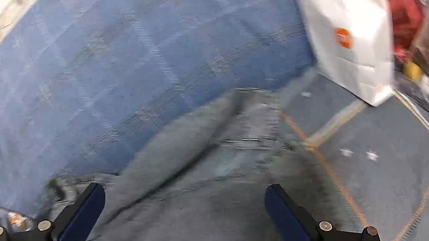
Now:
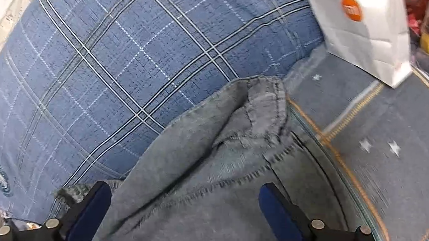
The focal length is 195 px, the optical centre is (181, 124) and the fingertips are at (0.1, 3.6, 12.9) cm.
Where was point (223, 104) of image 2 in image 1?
[221, 110]
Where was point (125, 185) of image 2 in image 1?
[123, 178]
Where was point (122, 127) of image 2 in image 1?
[126, 122]
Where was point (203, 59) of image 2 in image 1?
[210, 67]
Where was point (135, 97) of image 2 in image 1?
[141, 95]
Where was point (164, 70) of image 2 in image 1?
[172, 73]
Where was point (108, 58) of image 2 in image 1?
[120, 56]
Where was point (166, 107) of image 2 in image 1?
[171, 108]
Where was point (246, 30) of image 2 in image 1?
[251, 47]
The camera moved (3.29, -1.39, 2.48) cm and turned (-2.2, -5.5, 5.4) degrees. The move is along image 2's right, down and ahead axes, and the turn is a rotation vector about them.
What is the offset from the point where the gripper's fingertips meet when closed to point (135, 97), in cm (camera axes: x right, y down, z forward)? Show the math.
Same point in image 1: (141, 95)
Lens distortion: small
Without the rotation = (141, 95) rotated by (2.2, 5.5, -5.4) degrees = (157, 91)
Disparity in x = 157 - 135 = 22 px
Pixels from centre = 157 - 181 = -24 px
Depth = (focal length × move right - pixels from centre × move ahead) / disparity = (195 × 3.29 - (-24) × 2.48) / 22 = (641.55 - (-59.52)) / 22 = 701.07 / 22 = 31.9 cm
Right of the camera ≈ -7.7 cm
Down from the camera ≈ -4.6 cm
From the fingertips = (right, down, depth) - fingertips = (-7.7, -4.6, 31.9) - (0.1, 3.6, 12.9) = (-7.8, -8.2, 19.0) cm
Would closing now pinch that exact spot? no
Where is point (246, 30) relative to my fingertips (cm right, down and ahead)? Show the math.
Same point in image 1: (251, 47)
Lens distortion: too large to triangulate
Depth by eye ≈ 26.9 cm
Right of the camera ≈ 10.4 cm
Down from the camera ≈ -15.0 cm
From the fingertips = (right, down, depth) - fingertips = (10.4, -15.0, 26.9) - (0.1, 3.6, 12.9) = (10.3, -18.6, 14.0) cm
Would closing now pinch that exact spot? no
